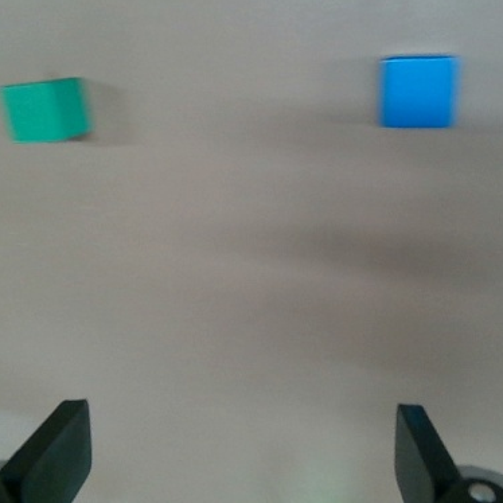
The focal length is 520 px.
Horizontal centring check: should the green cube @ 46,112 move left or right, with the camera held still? right
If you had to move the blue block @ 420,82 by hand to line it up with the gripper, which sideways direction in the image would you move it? left
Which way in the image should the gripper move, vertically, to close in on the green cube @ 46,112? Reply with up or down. up
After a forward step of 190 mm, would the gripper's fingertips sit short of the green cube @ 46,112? yes
